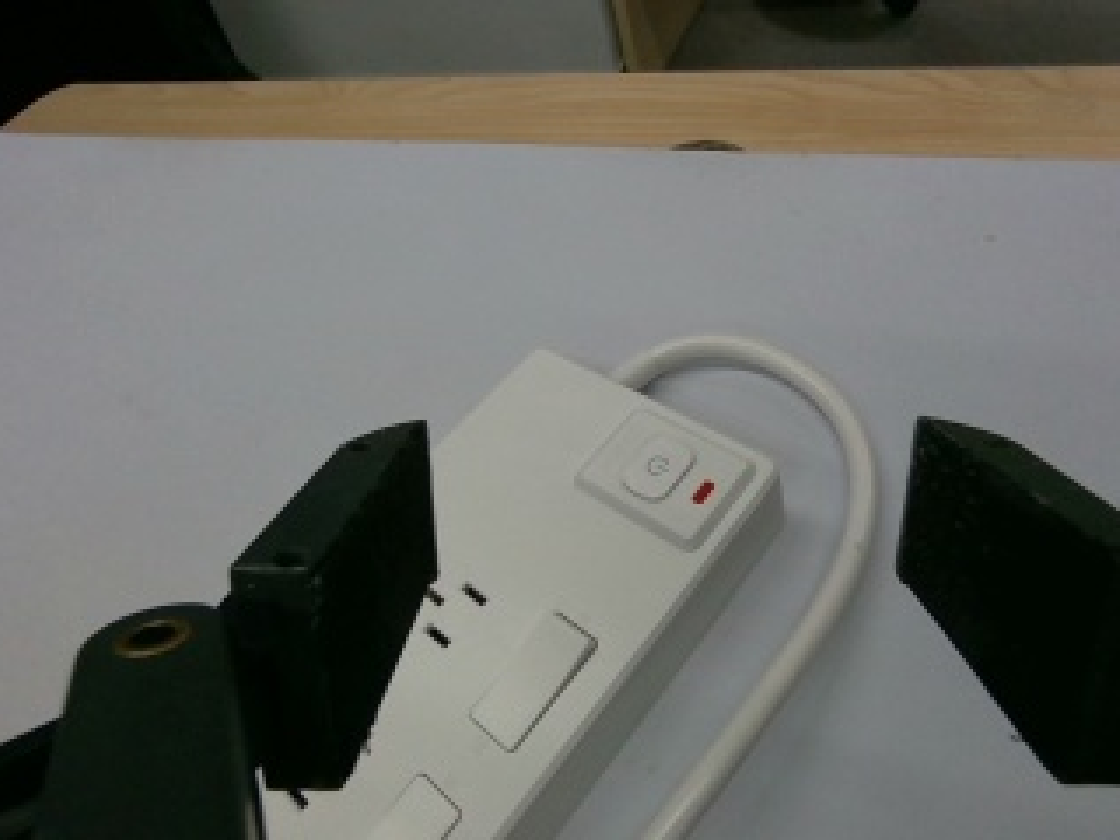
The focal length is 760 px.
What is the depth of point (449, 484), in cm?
20.4
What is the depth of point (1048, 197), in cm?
25.5
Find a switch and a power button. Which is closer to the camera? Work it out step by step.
Switch: at (558, 649), depth: about 16.8 cm
Power button: at (652, 470), depth: about 19.0 cm
Compare the depths: 16.8 < 19.0
Closer: switch
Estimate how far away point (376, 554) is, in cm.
8.5
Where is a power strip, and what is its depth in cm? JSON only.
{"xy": [607, 509], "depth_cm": 18.9}
